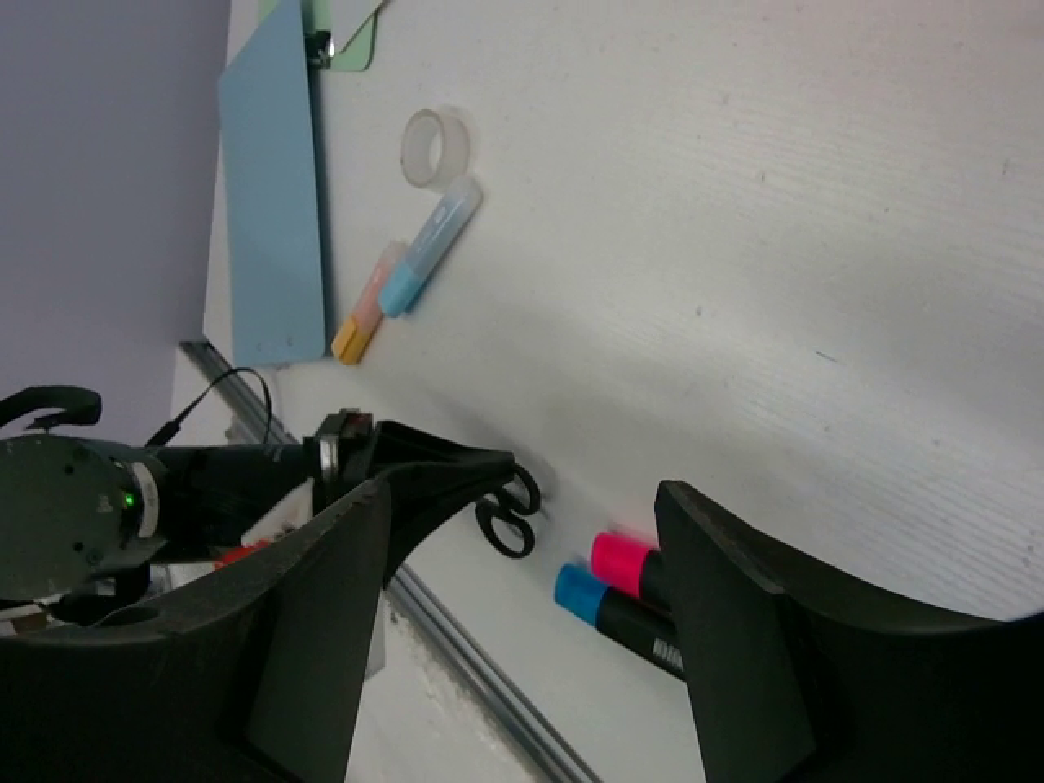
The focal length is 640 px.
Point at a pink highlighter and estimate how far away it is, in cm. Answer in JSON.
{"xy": [625, 561], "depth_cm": 32.3}
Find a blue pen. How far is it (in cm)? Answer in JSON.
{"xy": [462, 199], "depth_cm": 40.0}
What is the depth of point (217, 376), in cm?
74.8
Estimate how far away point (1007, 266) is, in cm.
21.7
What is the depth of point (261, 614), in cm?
7.8
